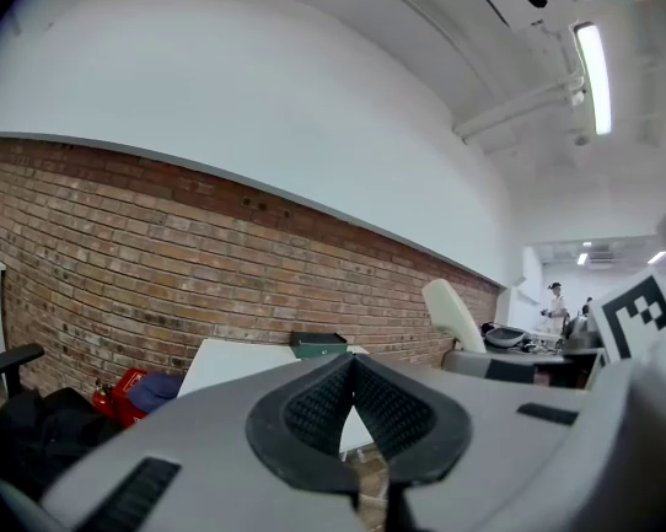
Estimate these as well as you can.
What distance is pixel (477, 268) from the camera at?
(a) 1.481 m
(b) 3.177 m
a
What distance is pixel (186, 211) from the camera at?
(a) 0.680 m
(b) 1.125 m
a
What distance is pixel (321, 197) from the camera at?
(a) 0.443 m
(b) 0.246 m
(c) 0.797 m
c
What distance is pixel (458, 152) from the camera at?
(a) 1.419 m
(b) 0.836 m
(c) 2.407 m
a
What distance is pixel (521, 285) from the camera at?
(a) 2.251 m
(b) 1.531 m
a
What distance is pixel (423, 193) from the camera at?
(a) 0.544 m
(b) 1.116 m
b
